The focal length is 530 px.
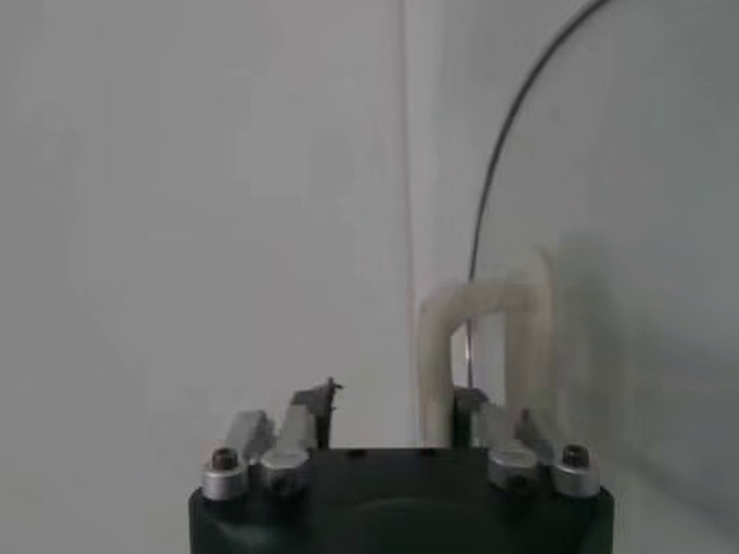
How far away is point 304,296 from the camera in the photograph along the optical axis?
54.1 centimetres

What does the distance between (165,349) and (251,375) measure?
87 mm

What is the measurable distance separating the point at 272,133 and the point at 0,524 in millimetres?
452

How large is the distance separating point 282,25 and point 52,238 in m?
0.302

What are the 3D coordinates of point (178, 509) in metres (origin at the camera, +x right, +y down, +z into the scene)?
(-0.190, 0.231, 0.524)

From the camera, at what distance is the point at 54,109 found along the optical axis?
485mm

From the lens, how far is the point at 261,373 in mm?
535

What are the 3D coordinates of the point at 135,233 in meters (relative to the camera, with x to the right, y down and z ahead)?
(-0.225, -0.042, 0.504)

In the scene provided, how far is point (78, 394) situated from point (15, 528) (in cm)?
13.7

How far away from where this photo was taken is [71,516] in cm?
50.1

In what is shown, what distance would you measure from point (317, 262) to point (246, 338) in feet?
0.342

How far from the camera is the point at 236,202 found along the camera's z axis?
524 millimetres

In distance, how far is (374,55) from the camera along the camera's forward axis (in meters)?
0.539

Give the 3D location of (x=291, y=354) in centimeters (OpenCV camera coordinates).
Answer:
(-7.9, 7.8, 54.0)

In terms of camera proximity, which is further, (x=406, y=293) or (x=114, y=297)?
(x=406, y=293)

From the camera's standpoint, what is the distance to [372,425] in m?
0.564

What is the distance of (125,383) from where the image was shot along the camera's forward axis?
19.95 inches

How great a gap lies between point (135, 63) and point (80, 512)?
43.4 centimetres

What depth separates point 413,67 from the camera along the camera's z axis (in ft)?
1.611
